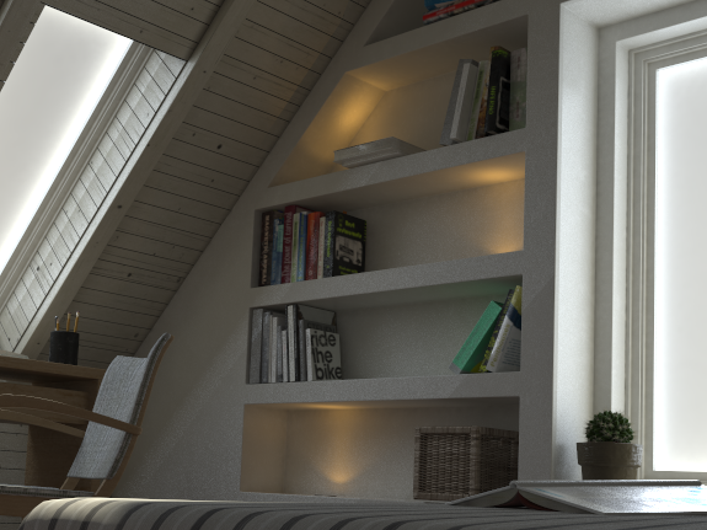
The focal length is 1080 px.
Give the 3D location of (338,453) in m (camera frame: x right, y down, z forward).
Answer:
(-0.05, 0.61, 3.46)

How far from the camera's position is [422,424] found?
3.27m

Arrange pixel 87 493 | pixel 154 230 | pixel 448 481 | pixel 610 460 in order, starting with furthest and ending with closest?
pixel 154 230 → pixel 448 481 → pixel 610 460 → pixel 87 493

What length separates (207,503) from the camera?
944 millimetres

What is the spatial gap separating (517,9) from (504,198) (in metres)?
0.52

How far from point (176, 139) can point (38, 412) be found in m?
0.95

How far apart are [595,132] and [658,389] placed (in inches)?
28.2

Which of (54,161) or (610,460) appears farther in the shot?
(54,161)

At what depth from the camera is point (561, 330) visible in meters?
2.83

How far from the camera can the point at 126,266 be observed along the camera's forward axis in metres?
3.62

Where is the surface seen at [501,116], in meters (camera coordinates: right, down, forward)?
(0.40, -0.40, 3.06)

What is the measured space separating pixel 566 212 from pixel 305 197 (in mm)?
914

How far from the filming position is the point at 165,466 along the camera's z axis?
146 inches

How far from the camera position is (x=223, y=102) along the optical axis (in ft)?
11.1

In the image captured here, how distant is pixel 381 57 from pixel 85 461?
1559 millimetres

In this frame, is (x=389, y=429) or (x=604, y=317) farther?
(x=389, y=429)

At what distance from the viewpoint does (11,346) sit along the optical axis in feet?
11.8

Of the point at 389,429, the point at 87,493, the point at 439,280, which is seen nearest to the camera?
the point at 87,493

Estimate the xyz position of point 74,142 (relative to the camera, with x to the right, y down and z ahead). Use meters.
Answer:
(-0.89, -0.39, 3.44)

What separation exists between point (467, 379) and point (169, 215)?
3.97 feet

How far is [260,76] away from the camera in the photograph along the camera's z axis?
134 inches

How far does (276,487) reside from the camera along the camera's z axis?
3566mm

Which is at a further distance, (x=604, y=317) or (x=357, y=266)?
(x=357, y=266)
